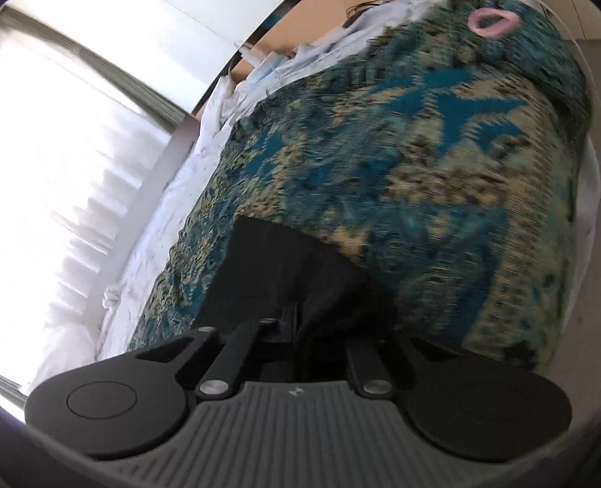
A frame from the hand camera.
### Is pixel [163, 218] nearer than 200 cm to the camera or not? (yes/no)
yes

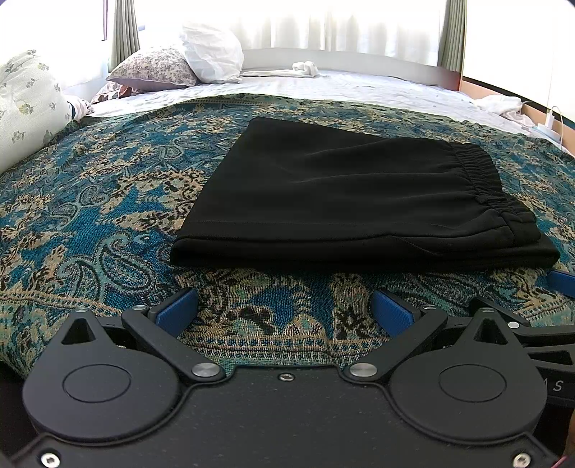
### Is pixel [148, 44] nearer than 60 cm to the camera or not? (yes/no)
no

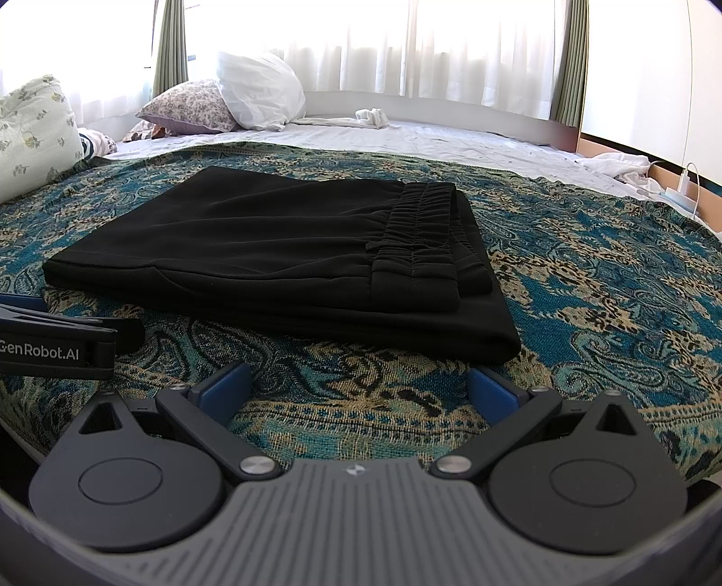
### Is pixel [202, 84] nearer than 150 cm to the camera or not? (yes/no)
yes

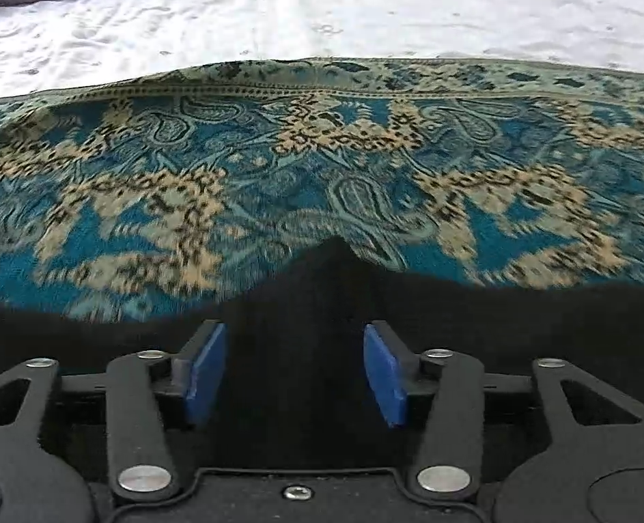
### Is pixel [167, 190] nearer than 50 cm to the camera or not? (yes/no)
yes

